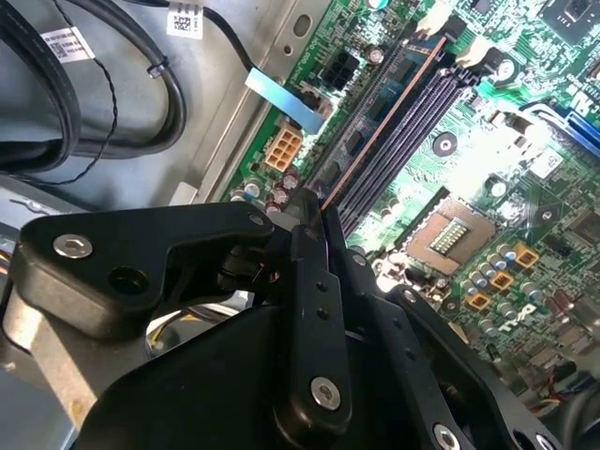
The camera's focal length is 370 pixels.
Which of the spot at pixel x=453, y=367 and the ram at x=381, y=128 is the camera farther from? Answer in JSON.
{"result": "ram at x=381, y=128"}

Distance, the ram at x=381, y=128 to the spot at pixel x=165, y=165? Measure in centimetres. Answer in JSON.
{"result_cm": 11.1}

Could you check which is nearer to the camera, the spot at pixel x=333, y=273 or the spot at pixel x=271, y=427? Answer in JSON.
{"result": "spot at pixel x=271, y=427"}

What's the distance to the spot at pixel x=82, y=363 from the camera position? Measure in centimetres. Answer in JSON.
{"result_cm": 6.1}

